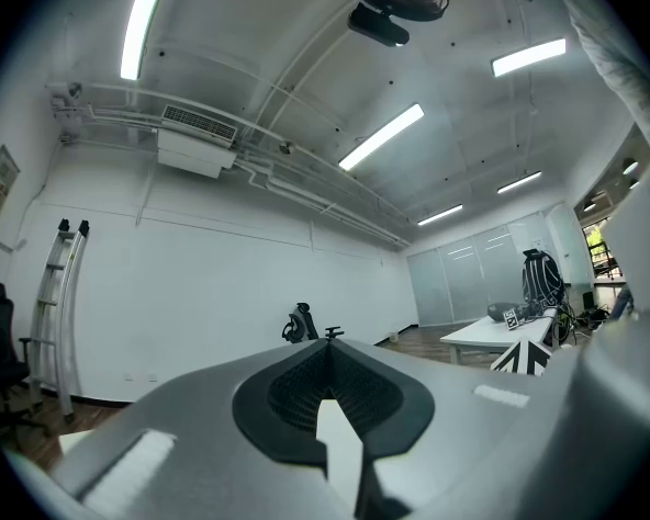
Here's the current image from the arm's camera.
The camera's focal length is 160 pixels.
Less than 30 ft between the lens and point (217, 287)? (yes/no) Yes.
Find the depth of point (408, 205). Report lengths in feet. Estimated at 34.1 ft.
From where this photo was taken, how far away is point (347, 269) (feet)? I'd say 27.3 ft.
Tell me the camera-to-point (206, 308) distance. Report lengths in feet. Roughly 13.2 ft from the viewpoint.
